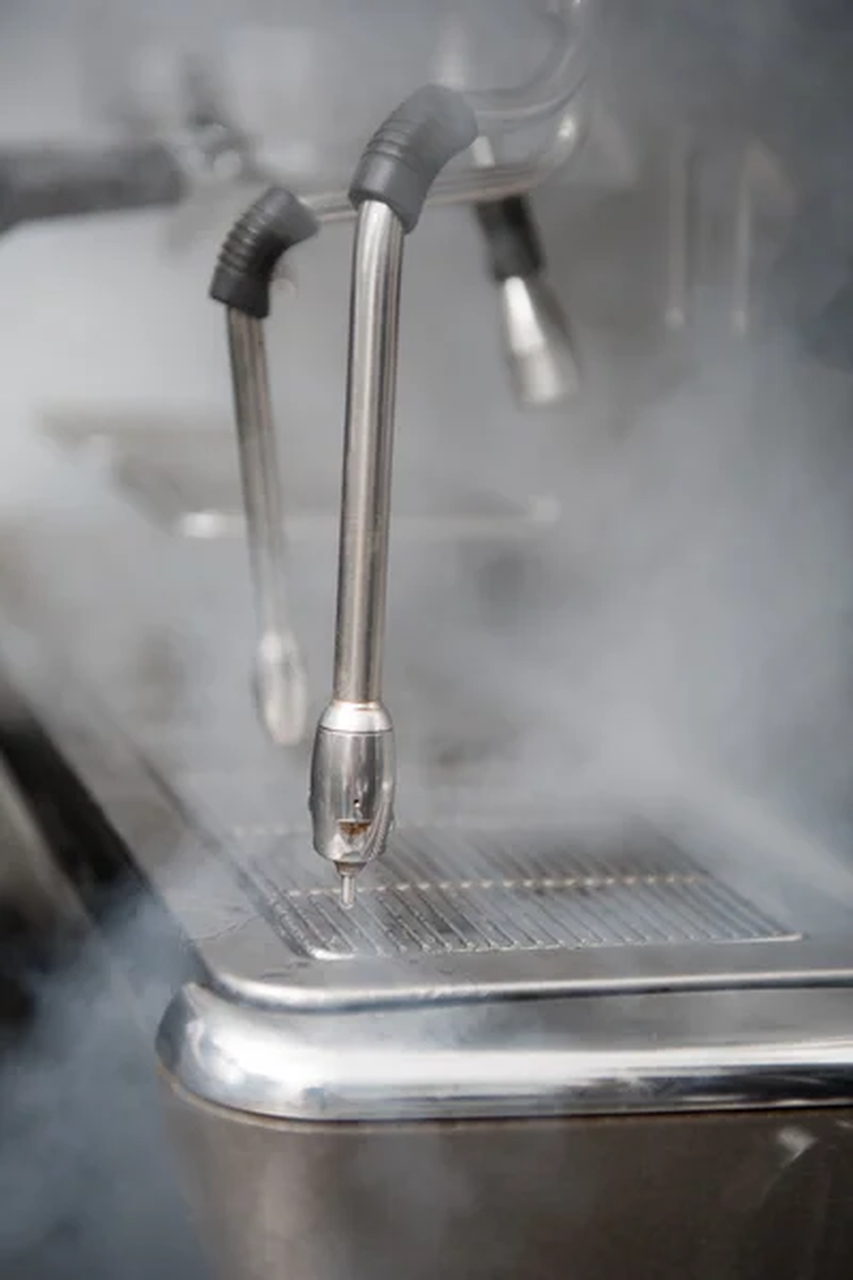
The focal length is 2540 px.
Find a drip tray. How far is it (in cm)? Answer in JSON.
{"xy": [502, 899], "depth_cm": 69.2}
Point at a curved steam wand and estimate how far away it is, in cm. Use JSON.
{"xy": [367, 483], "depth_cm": 57.6}
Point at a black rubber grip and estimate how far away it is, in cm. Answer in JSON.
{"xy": [414, 152], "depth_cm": 58.7}
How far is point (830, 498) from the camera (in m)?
0.75
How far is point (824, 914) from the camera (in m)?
0.69
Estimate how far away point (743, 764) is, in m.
0.80
